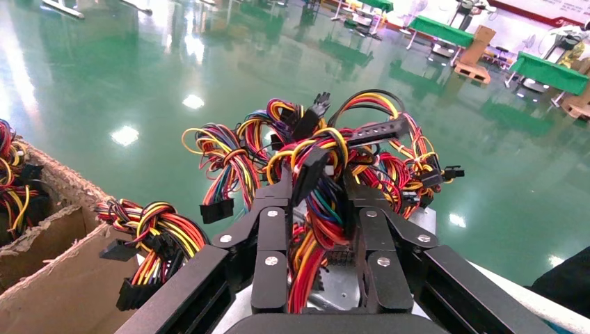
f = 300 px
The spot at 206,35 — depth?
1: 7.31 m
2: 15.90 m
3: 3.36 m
3

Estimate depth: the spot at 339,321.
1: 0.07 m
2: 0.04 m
1

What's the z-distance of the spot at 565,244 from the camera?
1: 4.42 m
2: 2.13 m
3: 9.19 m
2

